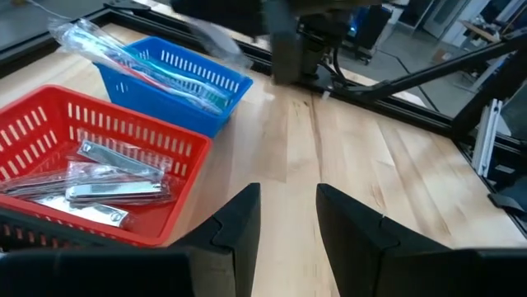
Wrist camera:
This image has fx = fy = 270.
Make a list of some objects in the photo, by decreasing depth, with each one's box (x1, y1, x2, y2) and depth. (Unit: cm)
1. blue plastic basket: [95, 37, 253, 138], 29.0 cm
2. metal part in plastic bag: [77, 140, 164, 181], 24.4 cm
3. metal part in plastic bag: [66, 182, 168, 204], 22.9 cm
4. red plastic basket: [0, 86, 211, 247], 22.4 cm
5. metal part in plastic bag: [34, 195, 128, 228], 20.5 cm
6. metal part in plastic bag: [0, 171, 66, 198], 20.2 cm

